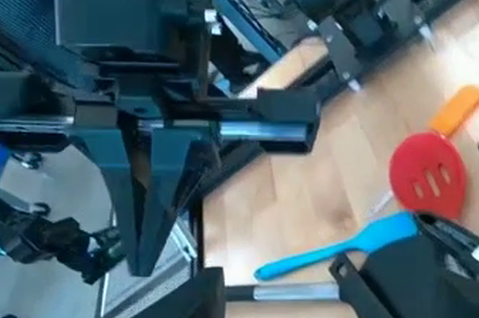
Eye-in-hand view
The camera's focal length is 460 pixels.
Which direction, left or right in the image, do you nudge the blue-handled spatula at x=320, y=256 to move it nearer the orange handle at x=458, y=110?
[A] right [B] left
A
Suppose the photo fades out column by column, beginning on the left. Is the orange handle at x=458, y=110 gone before the middle of the picture?
[A] no [B] yes
A
A graduated filter darkens the photo progressively toward its bottom edge. Which of the orange handle at x=458, y=110 or the blue-handled spatula at x=320, y=256 gets darkened more?
[A] the orange handle [B] the blue-handled spatula
B
